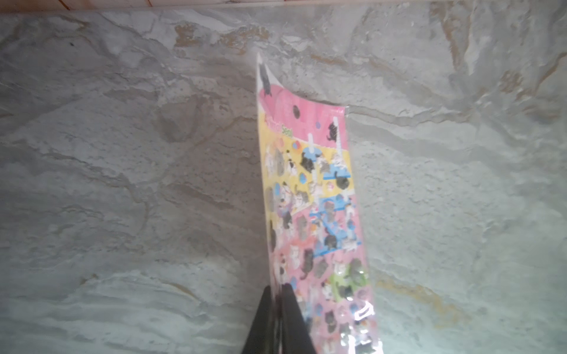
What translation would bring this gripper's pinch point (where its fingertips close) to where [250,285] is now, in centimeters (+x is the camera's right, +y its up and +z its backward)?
(-1.9, -1.5, -3.9)

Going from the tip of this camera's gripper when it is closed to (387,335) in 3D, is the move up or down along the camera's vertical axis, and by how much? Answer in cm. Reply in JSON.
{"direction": "down", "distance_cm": 4.8}

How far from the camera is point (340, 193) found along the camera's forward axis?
0.454 ft

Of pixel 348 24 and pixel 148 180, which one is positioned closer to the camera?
pixel 148 180

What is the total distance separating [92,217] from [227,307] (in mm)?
107

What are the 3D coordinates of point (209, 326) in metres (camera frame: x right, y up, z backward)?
(-0.045, -0.089, -0.129)

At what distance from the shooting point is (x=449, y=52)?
0.164 m

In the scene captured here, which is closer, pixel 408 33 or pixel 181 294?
pixel 181 294

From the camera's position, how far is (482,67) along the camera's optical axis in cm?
16.4

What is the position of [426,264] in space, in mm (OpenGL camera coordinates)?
(106, -56, -142)

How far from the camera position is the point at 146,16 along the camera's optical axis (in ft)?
0.505

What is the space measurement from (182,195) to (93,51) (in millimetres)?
123

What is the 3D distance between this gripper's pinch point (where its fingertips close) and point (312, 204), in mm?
55

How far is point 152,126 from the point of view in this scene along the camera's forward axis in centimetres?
14.3

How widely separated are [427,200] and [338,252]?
3.16 inches

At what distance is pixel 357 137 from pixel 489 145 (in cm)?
10.6

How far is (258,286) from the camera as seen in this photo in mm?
134

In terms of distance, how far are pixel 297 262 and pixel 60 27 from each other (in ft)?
0.769

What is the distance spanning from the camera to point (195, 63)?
15.1cm

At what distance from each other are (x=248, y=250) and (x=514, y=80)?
9.83 inches

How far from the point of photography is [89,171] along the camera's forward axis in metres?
0.137

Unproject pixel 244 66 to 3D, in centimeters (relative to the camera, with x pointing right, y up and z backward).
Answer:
(-2.6, 8.3, -15.3)

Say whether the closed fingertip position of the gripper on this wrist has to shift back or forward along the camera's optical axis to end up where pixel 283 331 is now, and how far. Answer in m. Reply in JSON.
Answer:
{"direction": "back", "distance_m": 0.028}

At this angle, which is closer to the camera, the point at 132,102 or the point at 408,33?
the point at 132,102

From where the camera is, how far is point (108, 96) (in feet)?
0.472
